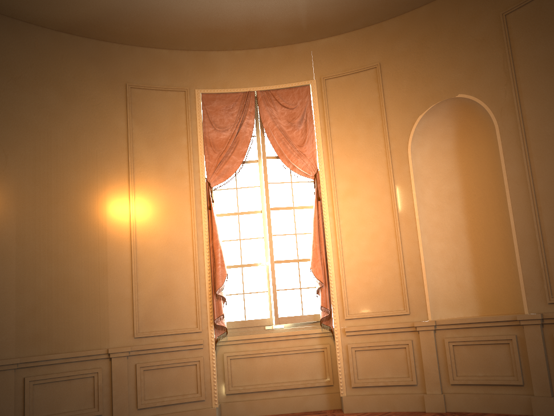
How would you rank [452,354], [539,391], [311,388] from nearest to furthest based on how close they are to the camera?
[539,391] → [452,354] → [311,388]

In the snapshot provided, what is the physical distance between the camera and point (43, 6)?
519cm

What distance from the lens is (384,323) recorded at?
5.27m

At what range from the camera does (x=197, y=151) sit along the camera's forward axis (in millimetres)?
5910

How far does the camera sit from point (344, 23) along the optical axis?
5828 mm

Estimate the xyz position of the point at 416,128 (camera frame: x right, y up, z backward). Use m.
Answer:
(1.51, 0.85, -5.46)

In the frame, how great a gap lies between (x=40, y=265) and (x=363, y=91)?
12.7ft

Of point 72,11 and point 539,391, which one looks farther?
point 72,11

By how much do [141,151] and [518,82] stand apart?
395cm

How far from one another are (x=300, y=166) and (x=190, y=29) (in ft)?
6.35

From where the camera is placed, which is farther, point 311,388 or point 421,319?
point 311,388

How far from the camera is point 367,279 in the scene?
17.8 feet

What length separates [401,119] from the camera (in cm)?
554

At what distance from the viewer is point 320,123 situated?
5.91 m

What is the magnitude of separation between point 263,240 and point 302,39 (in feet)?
7.97

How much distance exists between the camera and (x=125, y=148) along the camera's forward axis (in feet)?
18.6

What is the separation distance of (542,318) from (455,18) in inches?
124

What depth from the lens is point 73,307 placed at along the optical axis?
16.6 feet

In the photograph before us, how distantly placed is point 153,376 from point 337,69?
3973mm

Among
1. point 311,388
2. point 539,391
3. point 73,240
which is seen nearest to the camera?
point 539,391

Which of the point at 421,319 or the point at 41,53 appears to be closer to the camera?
the point at 421,319

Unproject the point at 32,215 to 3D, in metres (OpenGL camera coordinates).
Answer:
(-2.38, -0.08, -5.04)

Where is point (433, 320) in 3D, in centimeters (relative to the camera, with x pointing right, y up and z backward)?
(158, -114, -500)
